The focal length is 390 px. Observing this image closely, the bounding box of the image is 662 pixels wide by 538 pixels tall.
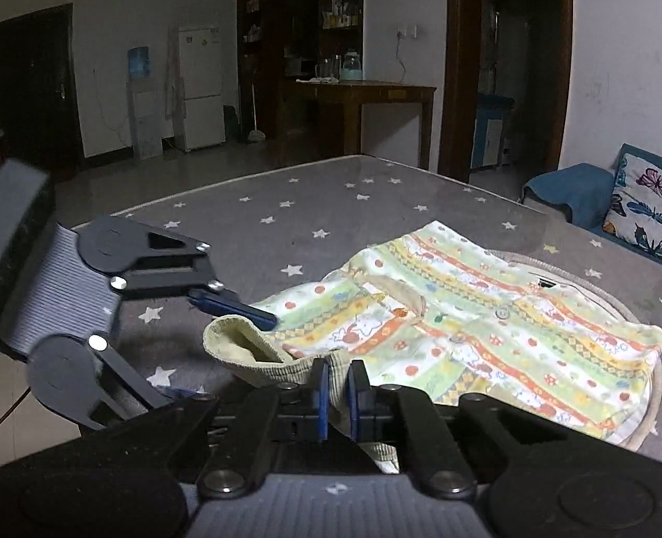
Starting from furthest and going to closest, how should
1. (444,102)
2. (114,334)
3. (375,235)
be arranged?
(444,102), (375,235), (114,334)

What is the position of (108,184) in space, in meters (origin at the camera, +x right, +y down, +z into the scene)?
(-2.356, -0.899, 3.515)

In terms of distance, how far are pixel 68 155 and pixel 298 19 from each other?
3.324 metres

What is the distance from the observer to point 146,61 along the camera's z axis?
155.01 inches

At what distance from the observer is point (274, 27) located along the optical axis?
405.7cm

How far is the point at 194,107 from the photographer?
4.279 metres

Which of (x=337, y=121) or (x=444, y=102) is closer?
(x=444, y=102)

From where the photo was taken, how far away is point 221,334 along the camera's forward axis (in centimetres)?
21.6

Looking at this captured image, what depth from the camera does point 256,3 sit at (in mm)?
4044

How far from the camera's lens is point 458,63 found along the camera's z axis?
7.378 ft

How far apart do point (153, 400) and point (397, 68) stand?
3.027m

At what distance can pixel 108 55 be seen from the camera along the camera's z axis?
3652mm

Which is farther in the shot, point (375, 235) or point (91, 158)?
point (91, 158)

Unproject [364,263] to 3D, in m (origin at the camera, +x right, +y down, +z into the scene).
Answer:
(0.037, -0.006, 0.424)

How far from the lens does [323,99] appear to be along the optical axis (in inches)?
88.76

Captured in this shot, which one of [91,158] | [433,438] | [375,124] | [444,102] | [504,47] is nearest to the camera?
[433,438]

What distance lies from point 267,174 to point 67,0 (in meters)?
4.859

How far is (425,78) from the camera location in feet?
8.218

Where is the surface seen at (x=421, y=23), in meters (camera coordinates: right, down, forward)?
(0.643, -1.787, 2.330)

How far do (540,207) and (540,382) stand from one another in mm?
1165

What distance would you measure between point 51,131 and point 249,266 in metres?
4.903

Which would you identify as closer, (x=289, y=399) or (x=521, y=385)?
(x=289, y=399)

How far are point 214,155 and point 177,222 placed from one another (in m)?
3.988
